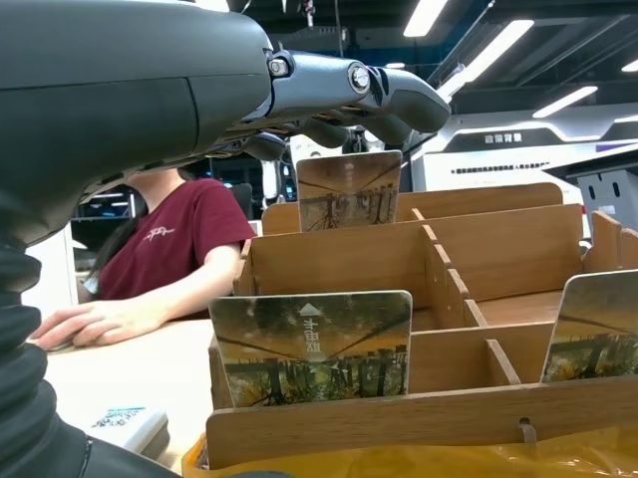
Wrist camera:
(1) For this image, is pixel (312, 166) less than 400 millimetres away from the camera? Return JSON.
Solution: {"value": true}
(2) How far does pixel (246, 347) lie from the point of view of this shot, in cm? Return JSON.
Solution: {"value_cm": 11.0}
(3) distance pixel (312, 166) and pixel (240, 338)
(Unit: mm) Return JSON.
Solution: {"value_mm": 103}
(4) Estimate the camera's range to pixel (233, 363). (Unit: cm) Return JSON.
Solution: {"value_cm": 11.3}
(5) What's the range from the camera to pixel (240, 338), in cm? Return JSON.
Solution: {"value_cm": 10.9}
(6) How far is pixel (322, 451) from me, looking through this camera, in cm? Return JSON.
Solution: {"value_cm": 11.4}
